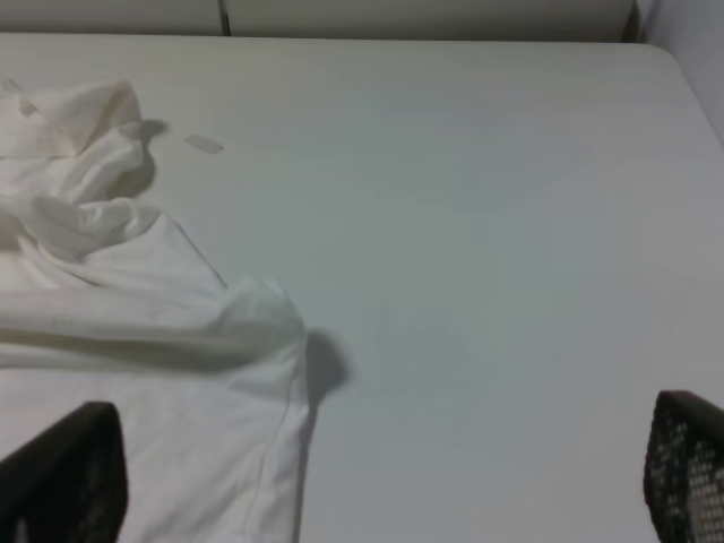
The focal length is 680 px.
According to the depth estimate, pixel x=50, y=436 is 4.0 inches from the camera.
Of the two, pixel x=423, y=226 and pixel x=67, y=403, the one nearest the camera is pixel x=67, y=403.
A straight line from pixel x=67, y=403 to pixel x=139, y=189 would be 7.2 inches long.
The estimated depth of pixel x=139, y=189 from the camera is 20.5 inches.
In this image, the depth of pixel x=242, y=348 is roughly 15.7 inches.
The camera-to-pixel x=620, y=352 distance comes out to 17.0 inches.
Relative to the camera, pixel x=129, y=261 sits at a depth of 18.0 inches.
